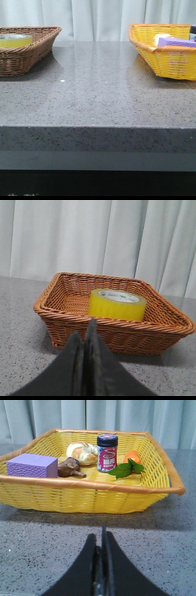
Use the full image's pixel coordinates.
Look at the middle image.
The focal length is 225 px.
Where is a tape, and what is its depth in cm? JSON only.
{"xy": [117, 304], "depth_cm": 39.8}
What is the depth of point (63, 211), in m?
0.73
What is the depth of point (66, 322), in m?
0.31
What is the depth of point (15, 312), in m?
0.48
